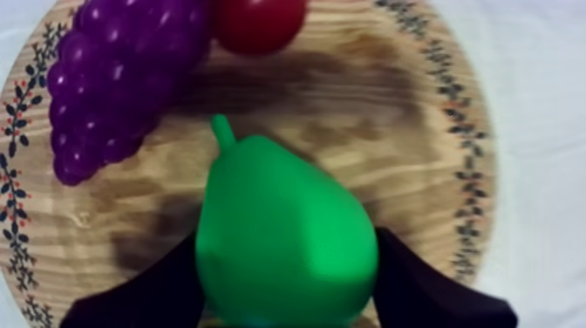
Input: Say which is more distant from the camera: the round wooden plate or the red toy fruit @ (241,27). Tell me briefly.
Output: The round wooden plate is further away.
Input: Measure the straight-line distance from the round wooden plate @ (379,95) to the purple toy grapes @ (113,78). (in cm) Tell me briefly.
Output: I get 13.3 centimetres.
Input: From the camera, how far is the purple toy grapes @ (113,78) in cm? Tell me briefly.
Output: It's roughly 11.5 centimetres from the lens.
